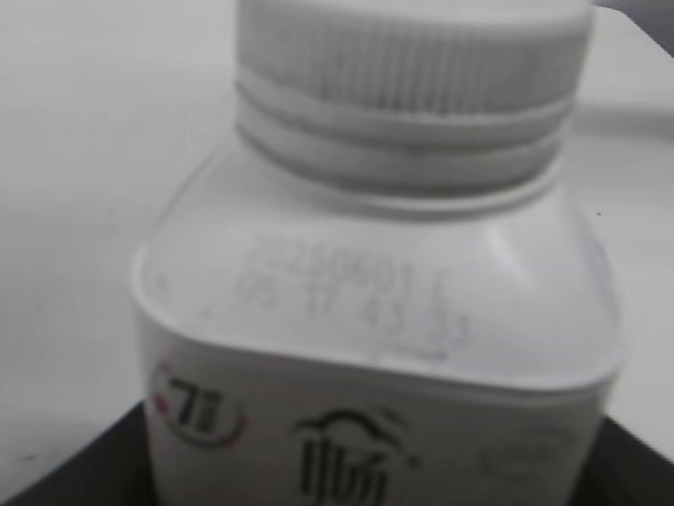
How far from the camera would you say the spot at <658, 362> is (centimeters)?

roughly 17 centimeters

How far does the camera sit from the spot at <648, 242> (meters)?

roughly 0.22 meters

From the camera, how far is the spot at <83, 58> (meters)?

roughly 0.33 meters

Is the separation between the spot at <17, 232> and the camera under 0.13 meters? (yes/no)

no

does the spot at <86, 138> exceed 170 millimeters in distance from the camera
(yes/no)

yes

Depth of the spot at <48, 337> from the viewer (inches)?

roughly 7 inches

